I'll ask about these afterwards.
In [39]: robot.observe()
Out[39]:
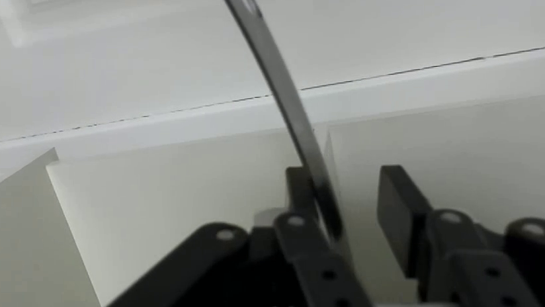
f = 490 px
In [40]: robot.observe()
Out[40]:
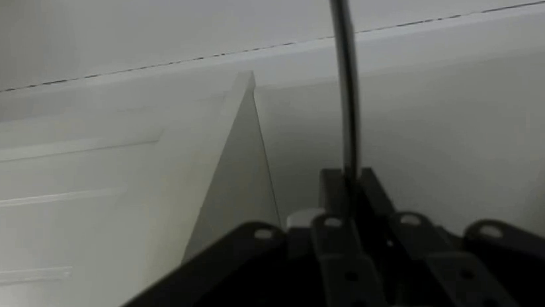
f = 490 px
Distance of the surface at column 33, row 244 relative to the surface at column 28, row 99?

371 mm

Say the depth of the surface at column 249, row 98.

328 mm

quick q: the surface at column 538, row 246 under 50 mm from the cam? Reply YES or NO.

NO

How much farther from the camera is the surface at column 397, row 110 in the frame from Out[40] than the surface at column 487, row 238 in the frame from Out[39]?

214 mm

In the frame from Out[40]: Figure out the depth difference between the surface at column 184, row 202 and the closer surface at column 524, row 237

84 mm

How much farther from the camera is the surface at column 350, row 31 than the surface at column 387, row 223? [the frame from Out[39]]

345 mm

